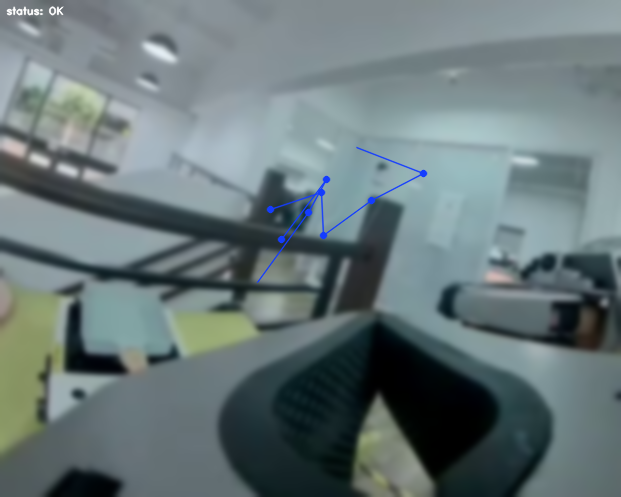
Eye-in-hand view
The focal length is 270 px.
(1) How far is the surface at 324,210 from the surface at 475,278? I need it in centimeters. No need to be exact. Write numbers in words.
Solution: two hundred seventy centimetres
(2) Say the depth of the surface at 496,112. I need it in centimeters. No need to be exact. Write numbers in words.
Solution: two hundred sixty-four centimetres
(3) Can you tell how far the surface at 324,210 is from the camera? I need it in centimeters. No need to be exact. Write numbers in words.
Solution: four hundred seventy-six centimetres
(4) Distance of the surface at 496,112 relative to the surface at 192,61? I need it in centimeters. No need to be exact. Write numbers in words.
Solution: seven hundred fifty centimetres
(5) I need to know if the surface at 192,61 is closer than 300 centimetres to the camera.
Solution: nope
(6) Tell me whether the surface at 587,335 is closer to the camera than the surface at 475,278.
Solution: yep
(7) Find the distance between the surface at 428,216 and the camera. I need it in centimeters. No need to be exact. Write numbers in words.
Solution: three hundred forty-six centimetres
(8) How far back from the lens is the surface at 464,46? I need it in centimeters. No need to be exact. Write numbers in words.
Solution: one hundred six centimetres
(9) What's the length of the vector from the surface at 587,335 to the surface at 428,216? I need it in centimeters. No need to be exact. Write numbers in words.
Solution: three hundred fifty-eight centimetres
